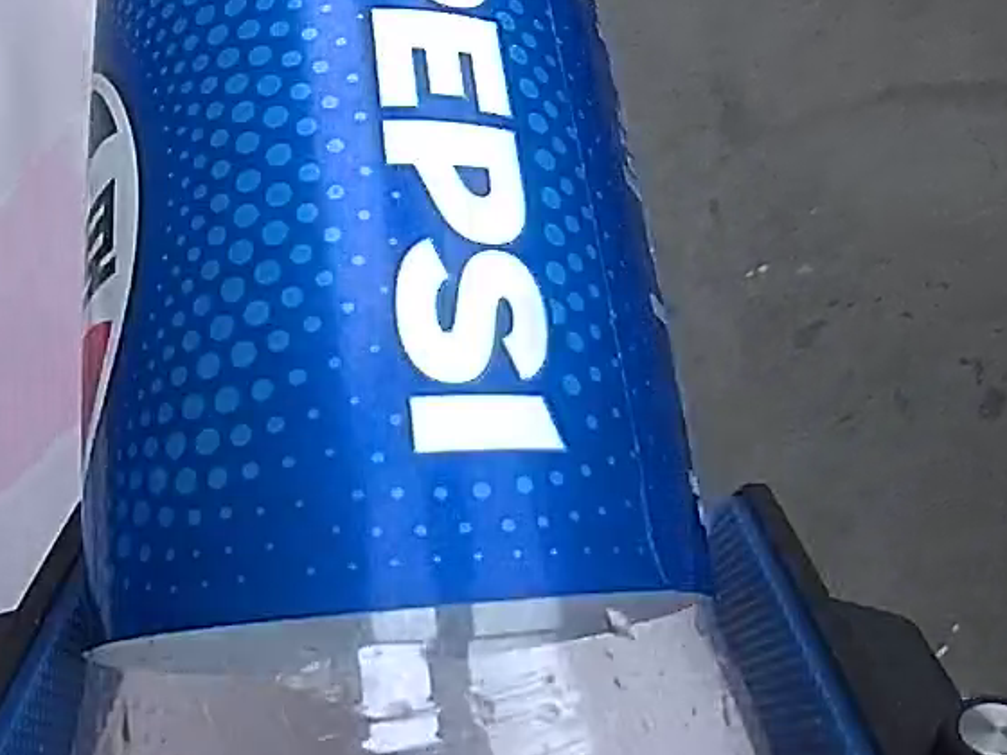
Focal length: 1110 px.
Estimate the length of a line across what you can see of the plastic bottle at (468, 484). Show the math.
True span ≈ 5.5 cm
Endpoints: (86, 477), (694, 489)
Span in pixels = sqrt((694 - 86)^2 + (489 - 477)^2) = 608 px
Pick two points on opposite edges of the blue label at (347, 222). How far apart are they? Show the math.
True span ≈ 5.4 cm
Endpoints: (87, 244), (638, 199)
Span in pixels = sqrt((638 - 87)^2 + (244 - 199)^2) = 553 px
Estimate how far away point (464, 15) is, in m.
0.102
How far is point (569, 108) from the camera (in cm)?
10.6
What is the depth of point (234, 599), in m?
0.082
